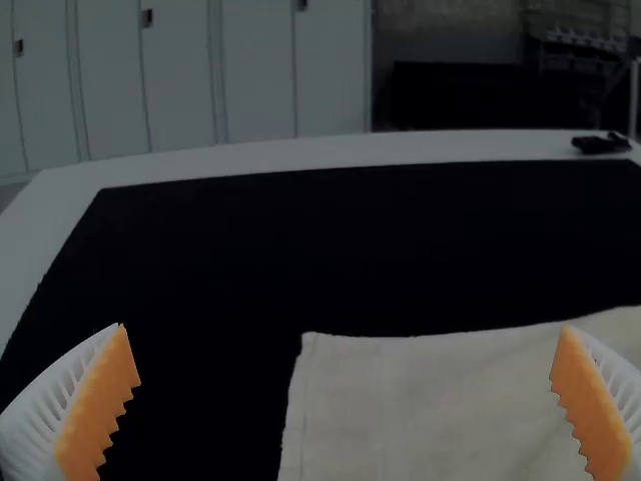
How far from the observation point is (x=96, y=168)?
964mm

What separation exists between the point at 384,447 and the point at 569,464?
0.417ft

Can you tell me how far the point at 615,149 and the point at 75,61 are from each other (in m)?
3.132

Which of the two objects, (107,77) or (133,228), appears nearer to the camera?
(133,228)

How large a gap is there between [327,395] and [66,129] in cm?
338.1

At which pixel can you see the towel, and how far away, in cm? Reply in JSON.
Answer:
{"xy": [430, 401], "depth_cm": 38.5}

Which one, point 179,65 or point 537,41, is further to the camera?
point 537,41

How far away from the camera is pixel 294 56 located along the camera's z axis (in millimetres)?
3174

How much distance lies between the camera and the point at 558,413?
360 millimetres

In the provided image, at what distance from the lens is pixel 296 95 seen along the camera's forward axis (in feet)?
10.793

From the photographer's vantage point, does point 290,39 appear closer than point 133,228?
No

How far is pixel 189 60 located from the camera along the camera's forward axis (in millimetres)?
3063

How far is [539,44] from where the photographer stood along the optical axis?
3544mm

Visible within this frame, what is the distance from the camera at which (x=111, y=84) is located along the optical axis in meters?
3.027

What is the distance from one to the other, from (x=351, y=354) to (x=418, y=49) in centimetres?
356.0

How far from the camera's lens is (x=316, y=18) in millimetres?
3078

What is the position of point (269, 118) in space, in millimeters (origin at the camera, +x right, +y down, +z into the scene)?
(-495, -820, 3335)

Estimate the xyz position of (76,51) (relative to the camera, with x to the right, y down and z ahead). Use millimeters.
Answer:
(-1730, -1260, 2872)
